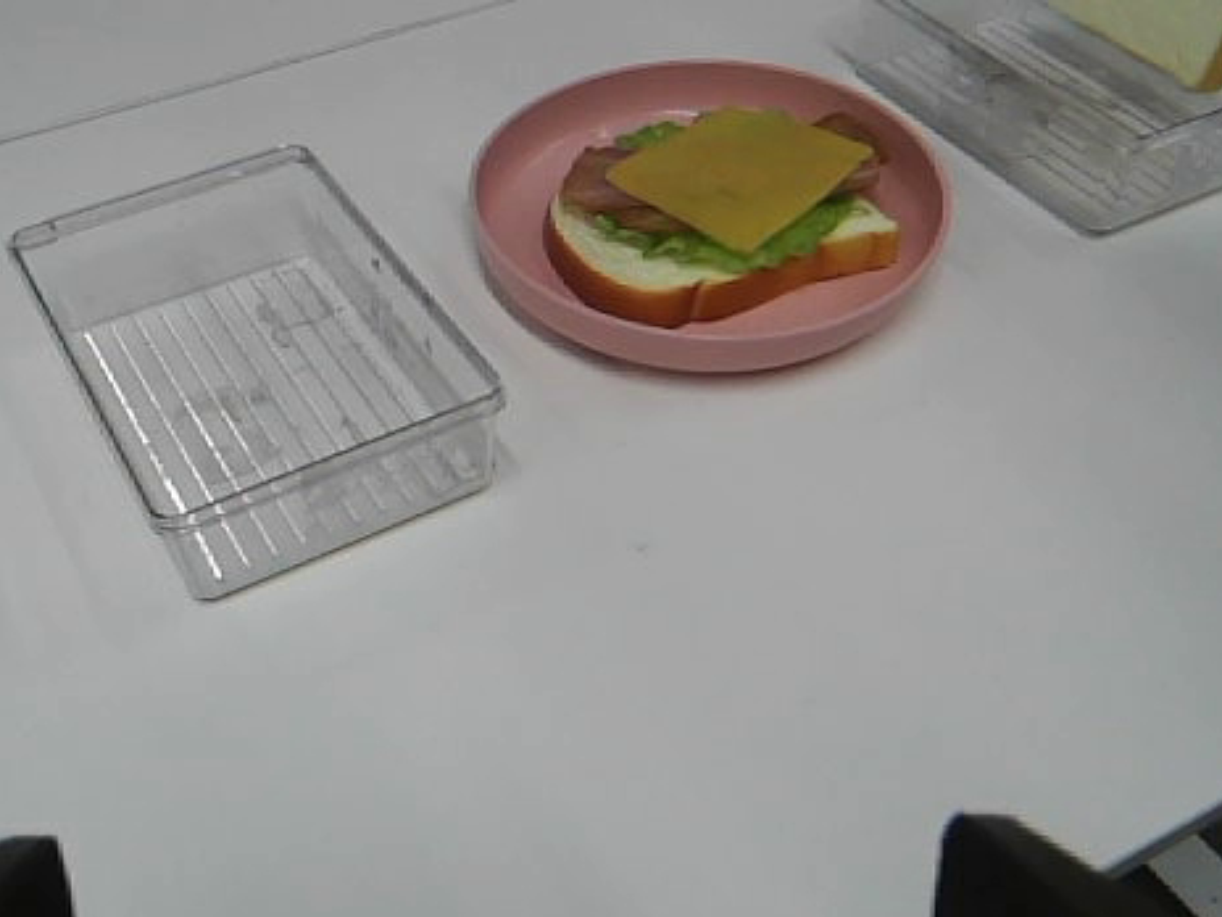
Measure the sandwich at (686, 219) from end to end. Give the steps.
Physical size ≈ 15.0 cm
Edges: (549, 254), (879, 172)
Size in pixels = √((879 − 549)² + (254 − 172)²) = 340 px
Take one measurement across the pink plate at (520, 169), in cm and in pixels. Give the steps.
Physical size ≈ 20.4 cm
Edges: (478, 216), (949, 216)
Size in pixels = 949 − 478 = 471 px
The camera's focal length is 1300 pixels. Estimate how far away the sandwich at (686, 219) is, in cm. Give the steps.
Depth = focal length × physical size / size in pixels = 1300 × 15.0 / 340 = 57.4 cm
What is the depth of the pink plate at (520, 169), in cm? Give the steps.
Depth = focal length × physical size / size in pixels = 1300 × 20.4 / 471 = 56.3 cm
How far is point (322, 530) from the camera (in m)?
0.471
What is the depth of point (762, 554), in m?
0.473
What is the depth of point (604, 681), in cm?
43.8
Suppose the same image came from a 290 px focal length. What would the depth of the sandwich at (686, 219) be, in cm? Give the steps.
Depth = focal length × physical size / size in pixels = 290 × 15.0 / 340 = 12.8 cm
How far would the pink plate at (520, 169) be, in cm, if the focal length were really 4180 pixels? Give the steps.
Depth = focal length × physical size / size in pixels = 4180 × 20.4 / 471 = 181.0 cm
